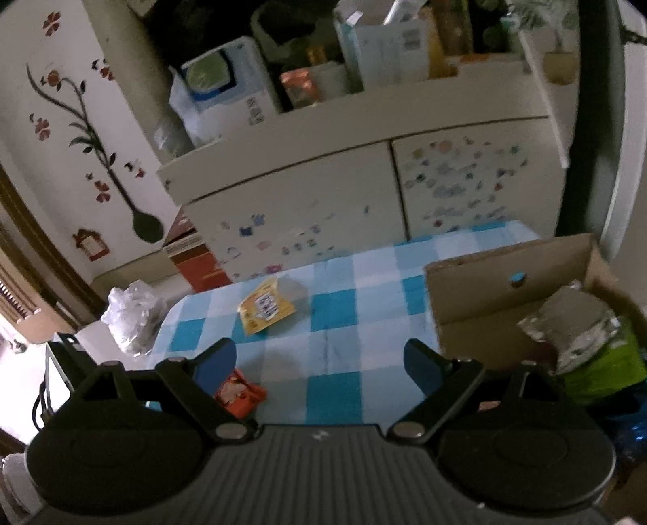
measured depth of the yellow Little Waffle packet at pixel (263, 307) = 36.4 centimeters.
width of the yellow Little Waffle packet at pixel (263, 307) in scene = 5.8 centimeters.
Euclidean distance the yellow Little Waffle packet at pixel (263, 307) to the box at pixel (185, 246) = 33.8 centimeters.
depth reading for the box at pixel (185, 246) = 60.1 centimeters.
